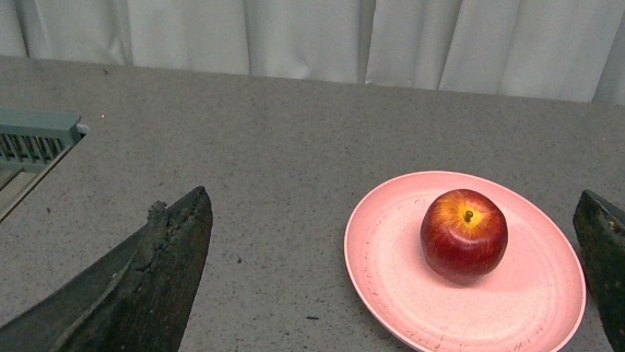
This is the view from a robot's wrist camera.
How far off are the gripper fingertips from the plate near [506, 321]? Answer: 13.6 in
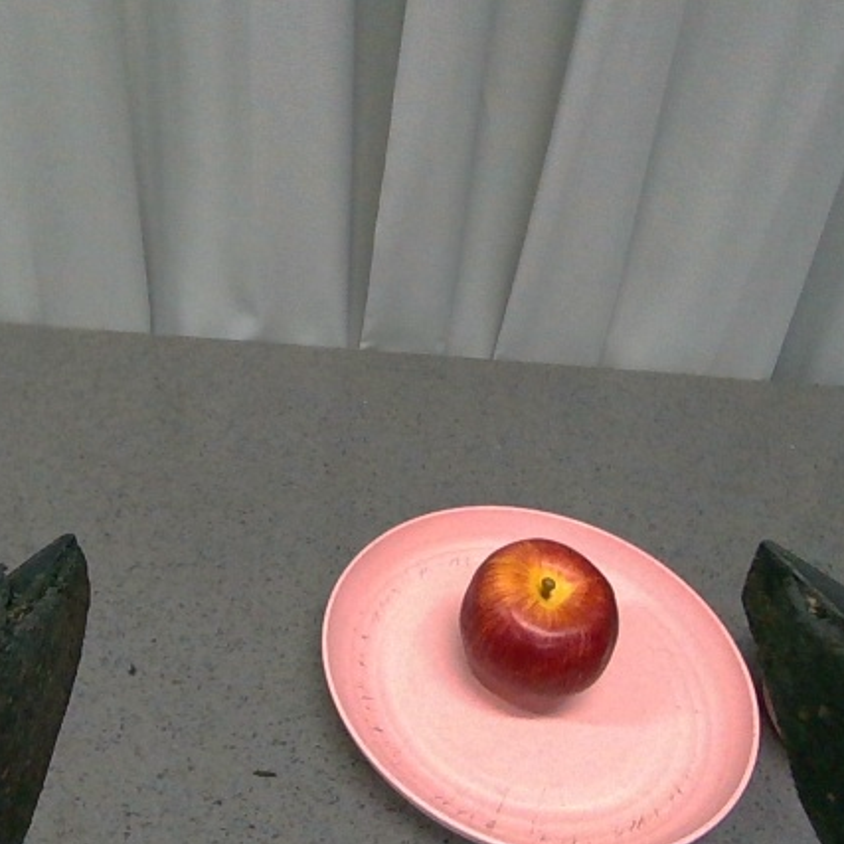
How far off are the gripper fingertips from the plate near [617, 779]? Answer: 13.6 in
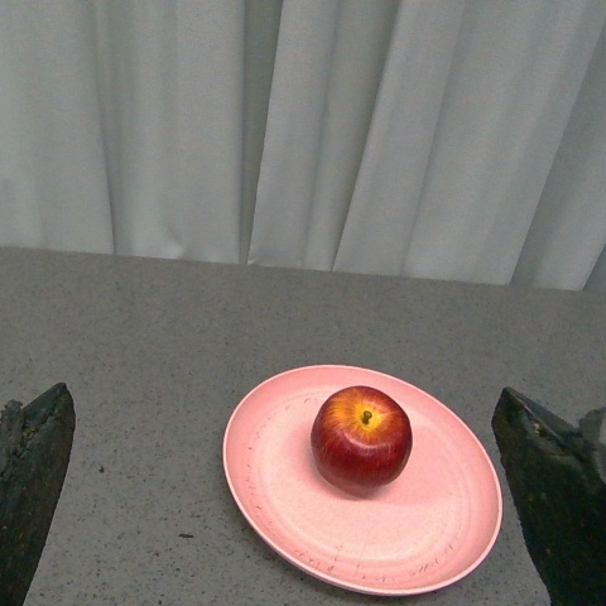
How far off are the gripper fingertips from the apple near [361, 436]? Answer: 11.9 in
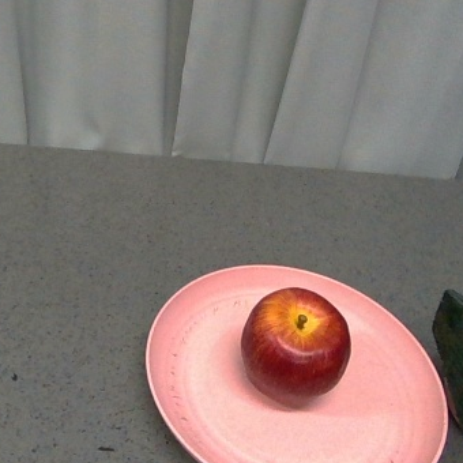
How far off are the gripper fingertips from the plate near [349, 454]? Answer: 13.6 in
